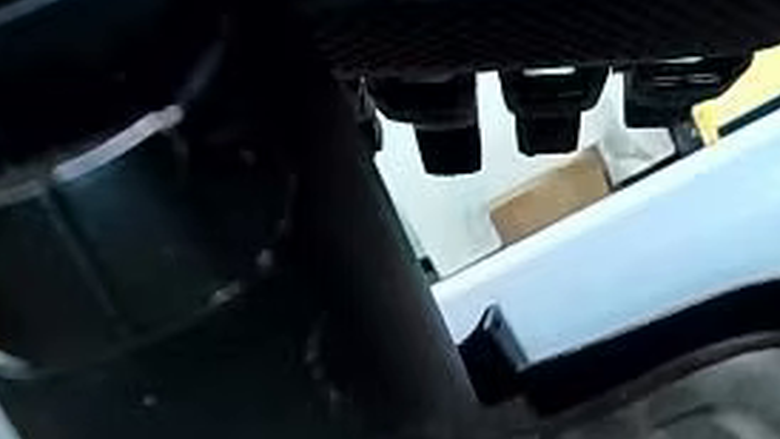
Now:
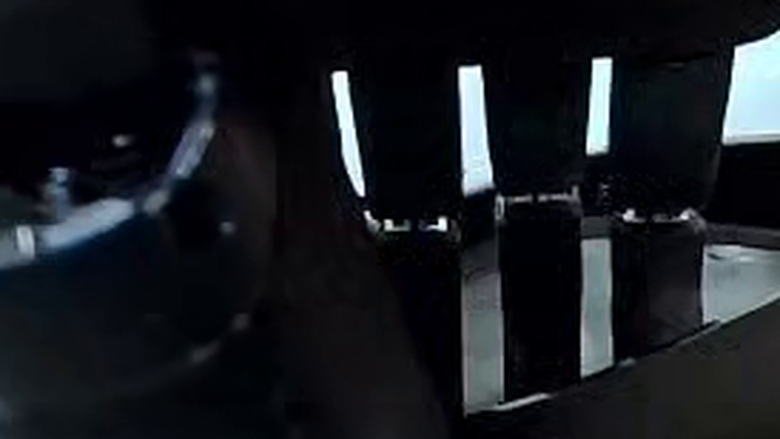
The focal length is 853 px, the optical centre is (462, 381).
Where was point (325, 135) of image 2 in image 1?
[504, 371]
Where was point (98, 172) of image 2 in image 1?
on the gripper
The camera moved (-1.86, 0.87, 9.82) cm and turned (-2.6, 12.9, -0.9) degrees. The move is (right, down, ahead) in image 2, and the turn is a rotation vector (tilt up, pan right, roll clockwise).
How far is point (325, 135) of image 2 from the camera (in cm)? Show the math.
In image 1: (504, 371)
Lens distortion: small
Corrected for the turn = (504, 371) rotated by (2.6, -12.9, 0.9) degrees = (311, 331)
Shift in y = 331 - 135 = 196 px
Pixels from centre = 331 - 381 = -50 px
Depth = (focal length * move down - pixels from centre * move ahead) / shift = (853 * 0.87 - (-50) * 9.82) / 196 = (742.11 - (-491)) / 196 = 1233.11 / 196 = 6.3 cm
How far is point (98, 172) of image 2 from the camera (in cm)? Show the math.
In image 1: it moves with the camera, so can't triangulate
Estimated depth ~ 5.1 cm
